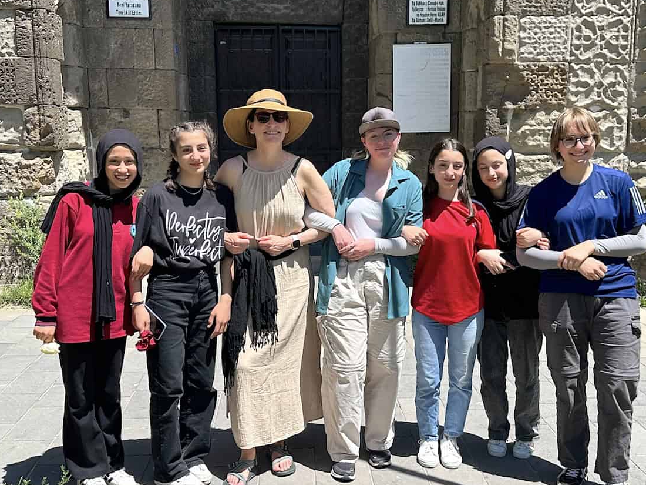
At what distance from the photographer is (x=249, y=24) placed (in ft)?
26.6

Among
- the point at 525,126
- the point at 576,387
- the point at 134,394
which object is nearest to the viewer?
the point at 576,387

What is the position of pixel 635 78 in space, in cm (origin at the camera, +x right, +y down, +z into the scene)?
(305, -160, 669)

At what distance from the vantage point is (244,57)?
321 inches

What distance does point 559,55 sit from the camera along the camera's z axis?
655 centimetres

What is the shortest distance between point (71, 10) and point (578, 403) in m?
6.30

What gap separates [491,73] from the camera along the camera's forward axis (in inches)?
262

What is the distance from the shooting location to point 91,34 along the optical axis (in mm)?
7511

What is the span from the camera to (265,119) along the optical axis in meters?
3.34

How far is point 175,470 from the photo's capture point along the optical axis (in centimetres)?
333

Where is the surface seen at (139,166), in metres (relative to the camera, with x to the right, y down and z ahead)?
(-0.86, -0.36, 3.29)

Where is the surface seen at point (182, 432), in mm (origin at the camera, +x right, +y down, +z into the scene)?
(-692, 939, 3434)

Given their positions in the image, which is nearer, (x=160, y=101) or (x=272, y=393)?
(x=272, y=393)

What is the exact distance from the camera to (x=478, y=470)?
3543 mm

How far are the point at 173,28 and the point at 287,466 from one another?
5423 mm

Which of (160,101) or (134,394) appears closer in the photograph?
(134,394)

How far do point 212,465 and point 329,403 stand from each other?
0.73m

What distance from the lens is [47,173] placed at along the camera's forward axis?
6976 millimetres

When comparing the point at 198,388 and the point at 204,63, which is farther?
the point at 204,63

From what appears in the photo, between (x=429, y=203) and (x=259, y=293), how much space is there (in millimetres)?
1022

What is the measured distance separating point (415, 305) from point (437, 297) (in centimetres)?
13

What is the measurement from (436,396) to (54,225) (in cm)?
207

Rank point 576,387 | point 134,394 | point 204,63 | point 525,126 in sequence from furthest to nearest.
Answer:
point 204,63, point 525,126, point 134,394, point 576,387
